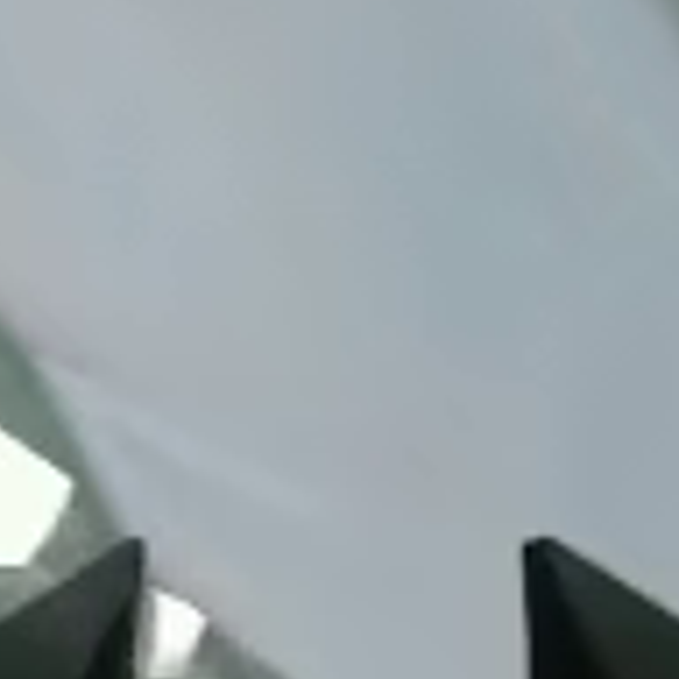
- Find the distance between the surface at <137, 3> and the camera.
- 39 cm
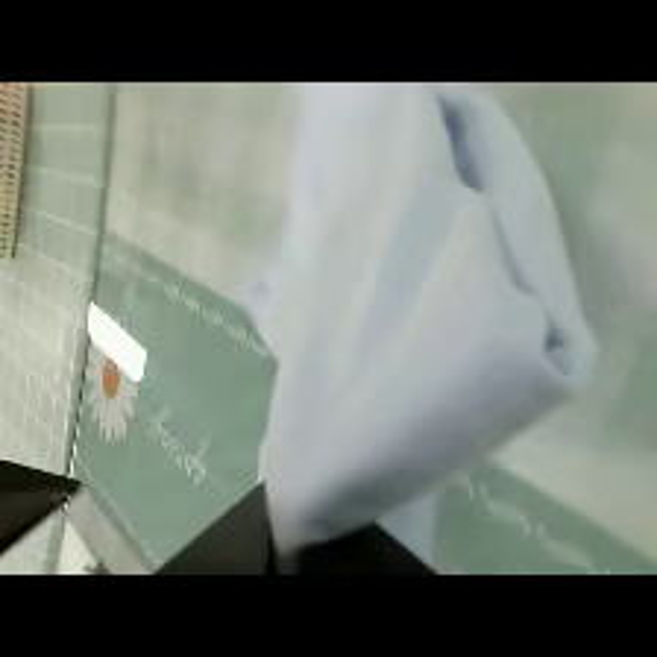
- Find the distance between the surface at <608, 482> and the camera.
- 28 cm
